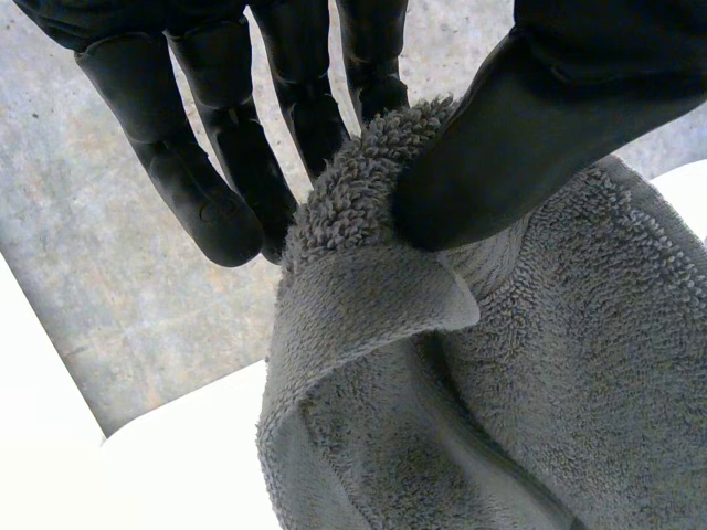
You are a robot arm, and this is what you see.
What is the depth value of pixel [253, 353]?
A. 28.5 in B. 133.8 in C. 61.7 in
A
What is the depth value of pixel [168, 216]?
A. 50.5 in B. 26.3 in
B
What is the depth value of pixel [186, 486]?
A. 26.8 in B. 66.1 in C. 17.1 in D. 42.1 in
C
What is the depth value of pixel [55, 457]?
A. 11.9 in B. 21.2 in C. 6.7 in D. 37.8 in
B
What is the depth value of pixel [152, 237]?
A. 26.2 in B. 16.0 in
A
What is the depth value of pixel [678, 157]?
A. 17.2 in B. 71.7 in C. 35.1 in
C
